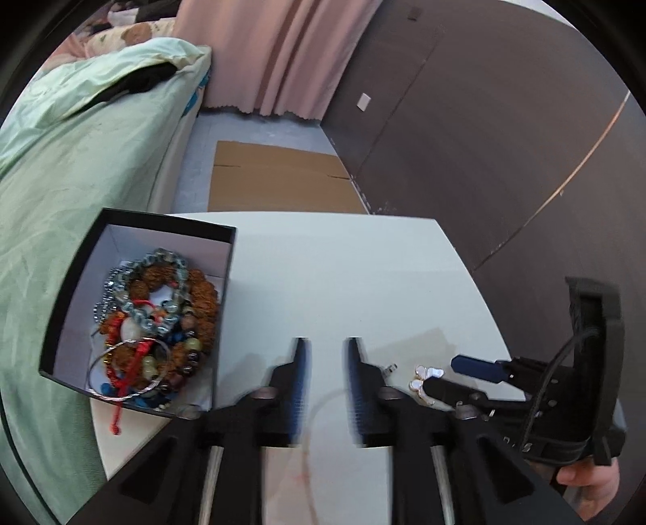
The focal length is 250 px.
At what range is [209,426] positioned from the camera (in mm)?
64

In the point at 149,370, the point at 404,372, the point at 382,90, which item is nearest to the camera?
the point at 149,370

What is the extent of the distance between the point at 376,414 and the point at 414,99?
1.08 meters

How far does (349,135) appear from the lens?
117.8 centimetres

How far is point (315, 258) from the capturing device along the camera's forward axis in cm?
23.4

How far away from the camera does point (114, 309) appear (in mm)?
112

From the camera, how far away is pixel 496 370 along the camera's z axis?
6.81 inches

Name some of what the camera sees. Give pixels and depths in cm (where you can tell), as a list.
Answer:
- dark wall (485, 162): 55.6 cm
- ring (390, 368)
- green quilt (80, 162)

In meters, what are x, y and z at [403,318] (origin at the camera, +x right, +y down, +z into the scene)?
(0.077, 0.037, 0.235)

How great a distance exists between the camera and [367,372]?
0.09 meters

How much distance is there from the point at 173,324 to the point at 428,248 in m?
0.30

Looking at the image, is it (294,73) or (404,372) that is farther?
(294,73)

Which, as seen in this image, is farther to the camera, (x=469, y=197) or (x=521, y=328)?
(x=469, y=197)

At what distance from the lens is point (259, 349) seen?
0.17m

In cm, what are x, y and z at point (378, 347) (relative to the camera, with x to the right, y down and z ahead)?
(4.6, 5.8, 20.7)

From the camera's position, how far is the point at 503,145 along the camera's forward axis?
0.49 metres

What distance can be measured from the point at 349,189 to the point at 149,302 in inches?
44.18

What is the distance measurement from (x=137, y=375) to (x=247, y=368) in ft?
0.26
